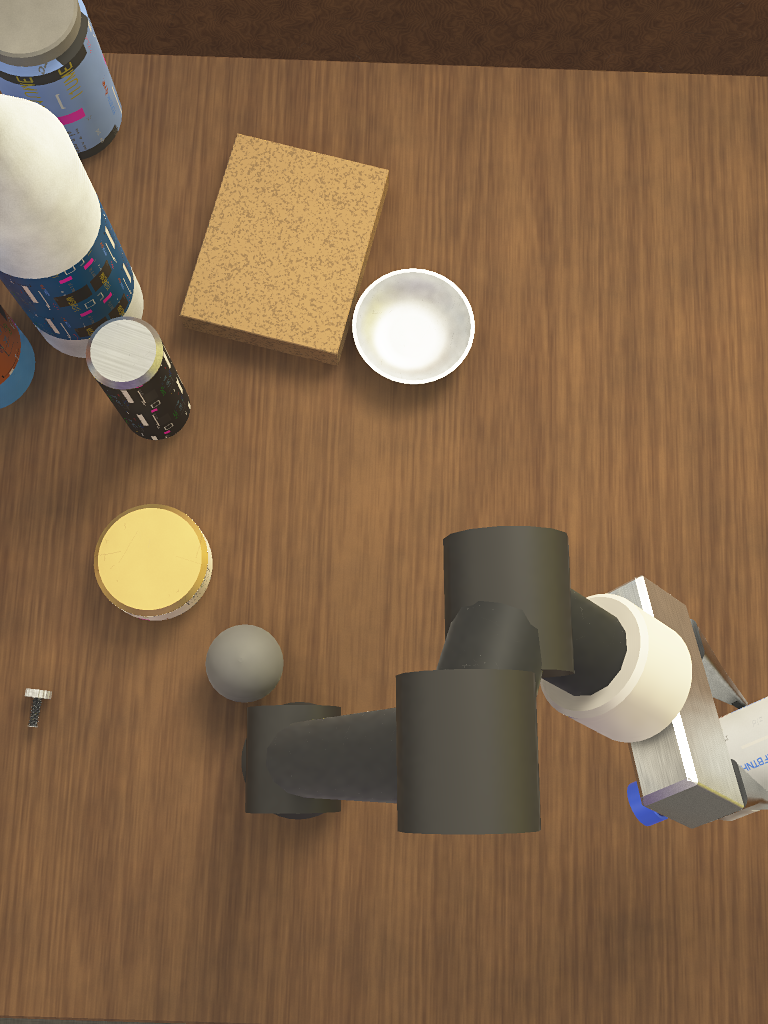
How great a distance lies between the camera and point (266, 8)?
4.493 feet

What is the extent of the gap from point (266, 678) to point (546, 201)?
0.456m

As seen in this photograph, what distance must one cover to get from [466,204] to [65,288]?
0.346 metres

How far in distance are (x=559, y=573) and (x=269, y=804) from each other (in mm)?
287

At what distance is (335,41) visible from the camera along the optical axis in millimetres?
1427

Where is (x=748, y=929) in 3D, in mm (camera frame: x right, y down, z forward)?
(265, 303, 853)

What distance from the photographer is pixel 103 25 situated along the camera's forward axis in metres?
1.411

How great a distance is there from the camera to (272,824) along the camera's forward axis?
2.839 feet

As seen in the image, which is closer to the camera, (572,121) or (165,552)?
(165,552)

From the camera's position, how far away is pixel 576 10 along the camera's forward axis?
1355 millimetres

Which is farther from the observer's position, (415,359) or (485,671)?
(415,359)

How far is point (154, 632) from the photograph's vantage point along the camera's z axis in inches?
35.22

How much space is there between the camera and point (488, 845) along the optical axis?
0.864 metres

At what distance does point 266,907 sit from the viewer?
85.3 centimetres

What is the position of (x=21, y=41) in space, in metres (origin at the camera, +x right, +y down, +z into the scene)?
(-0.258, -0.335, 0.837)

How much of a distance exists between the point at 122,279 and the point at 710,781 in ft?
1.794

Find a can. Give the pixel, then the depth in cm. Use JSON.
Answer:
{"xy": [138, 377], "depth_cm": 79.8}

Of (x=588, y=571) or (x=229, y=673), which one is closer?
(x=229, y=673)

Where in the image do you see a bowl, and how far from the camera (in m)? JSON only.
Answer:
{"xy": [413, 326], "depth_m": 0.946}
